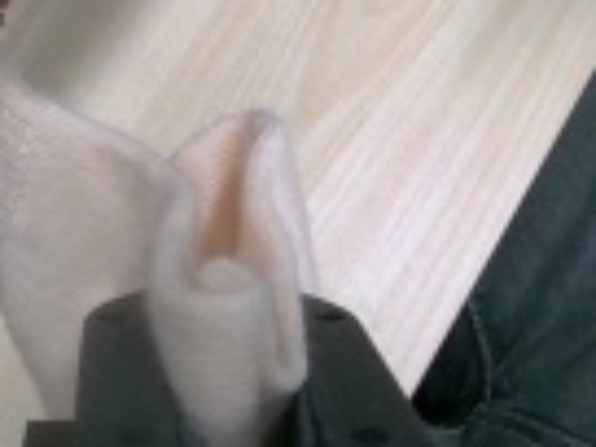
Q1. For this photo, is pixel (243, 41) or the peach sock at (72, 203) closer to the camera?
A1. The nearer one is the peach sock at (72, 203).

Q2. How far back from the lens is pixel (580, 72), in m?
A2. Somewhere near 0.31 metres.

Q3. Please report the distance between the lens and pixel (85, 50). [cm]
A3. Its depth is about 23 centimetres.

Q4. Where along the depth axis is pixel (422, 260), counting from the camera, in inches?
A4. Around 11 inches.

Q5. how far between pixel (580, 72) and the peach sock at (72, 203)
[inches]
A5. ~9 inches

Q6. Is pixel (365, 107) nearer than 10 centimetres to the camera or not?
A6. No.

